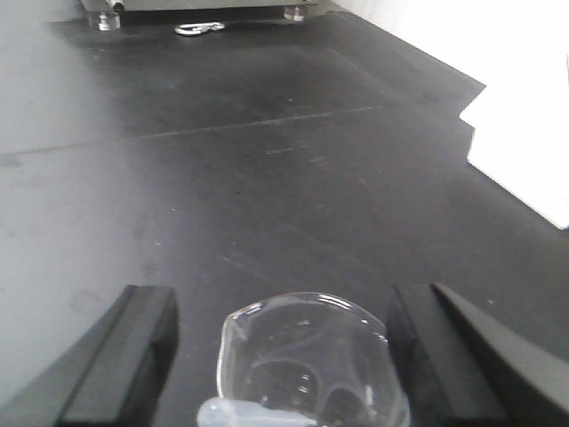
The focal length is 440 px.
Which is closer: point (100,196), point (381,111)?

Point (100,196).

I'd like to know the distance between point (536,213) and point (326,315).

Approx. 26.8 cm.

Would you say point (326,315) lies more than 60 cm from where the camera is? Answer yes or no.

No.

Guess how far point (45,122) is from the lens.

Approx. 51.7 cm.

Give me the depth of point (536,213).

Approx. 44.8 cm.

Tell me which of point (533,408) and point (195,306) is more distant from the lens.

Point (195,306).

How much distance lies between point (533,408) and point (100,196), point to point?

Approx. 40.9 cm.

